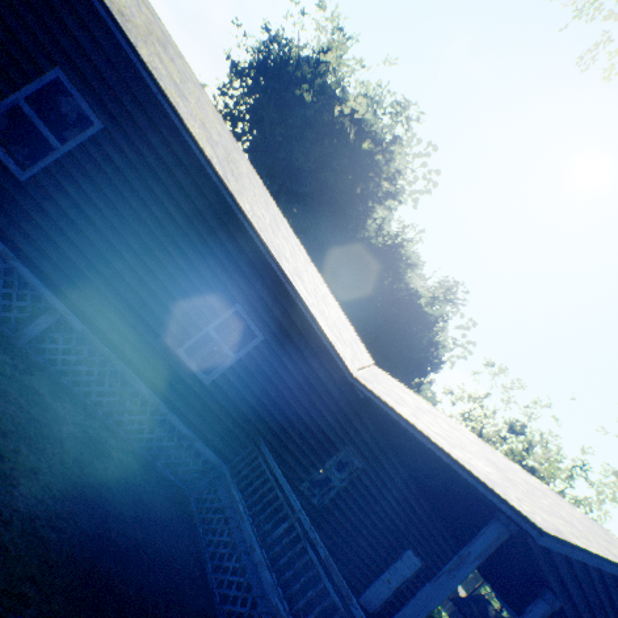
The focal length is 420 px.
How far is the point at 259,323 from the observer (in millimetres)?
9013

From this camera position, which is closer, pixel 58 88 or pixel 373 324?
pixel 58 88

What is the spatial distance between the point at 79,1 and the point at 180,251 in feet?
13.6

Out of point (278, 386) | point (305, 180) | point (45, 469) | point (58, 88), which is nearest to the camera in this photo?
point (45, 469)

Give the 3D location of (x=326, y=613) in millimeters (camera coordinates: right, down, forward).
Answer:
(324, 6276, 8890)

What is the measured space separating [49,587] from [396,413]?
17.9 ft

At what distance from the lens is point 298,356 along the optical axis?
967 cm

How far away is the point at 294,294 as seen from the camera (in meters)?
7.79

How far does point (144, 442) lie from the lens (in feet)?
28.8

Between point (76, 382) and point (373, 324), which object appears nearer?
point (76, 382)

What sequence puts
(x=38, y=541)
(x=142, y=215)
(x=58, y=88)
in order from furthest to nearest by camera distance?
(x=58, y=88) > (x=142, y=215) > (x=38, y=541)

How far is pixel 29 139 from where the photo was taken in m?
14.2

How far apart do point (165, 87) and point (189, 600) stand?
7.87 meters

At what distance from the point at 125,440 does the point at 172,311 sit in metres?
2.90

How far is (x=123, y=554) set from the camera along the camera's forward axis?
5.83 m

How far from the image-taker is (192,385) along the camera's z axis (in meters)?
8.75

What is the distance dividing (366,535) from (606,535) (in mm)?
5997

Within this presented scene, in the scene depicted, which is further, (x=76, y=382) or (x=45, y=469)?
(x=76, y=382)

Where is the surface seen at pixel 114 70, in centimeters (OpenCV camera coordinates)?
(-318, -391, 659)

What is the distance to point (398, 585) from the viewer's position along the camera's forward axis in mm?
13703

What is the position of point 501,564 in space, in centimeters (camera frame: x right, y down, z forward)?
(416, 555, 954)

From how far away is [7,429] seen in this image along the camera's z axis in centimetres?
537

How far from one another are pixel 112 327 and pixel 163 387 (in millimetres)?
1644
